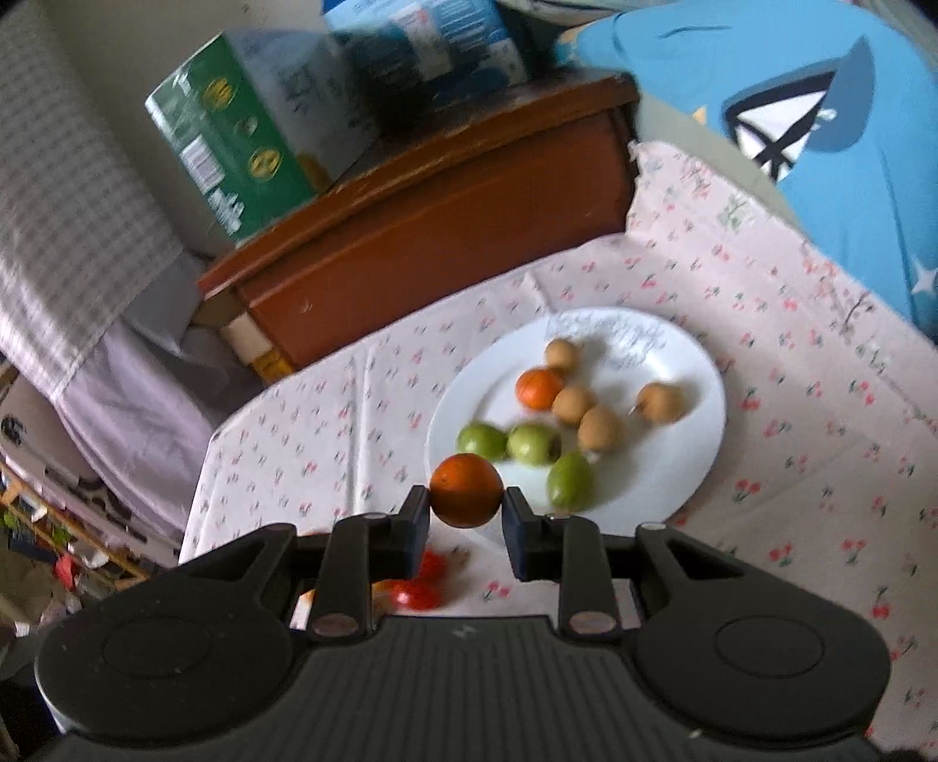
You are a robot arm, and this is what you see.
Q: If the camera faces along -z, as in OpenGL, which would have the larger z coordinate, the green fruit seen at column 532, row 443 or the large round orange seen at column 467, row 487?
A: the large round orange
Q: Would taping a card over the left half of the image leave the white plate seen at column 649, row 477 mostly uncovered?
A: yes
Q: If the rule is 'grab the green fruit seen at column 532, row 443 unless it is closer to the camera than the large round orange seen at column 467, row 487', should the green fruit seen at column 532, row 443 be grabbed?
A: yes
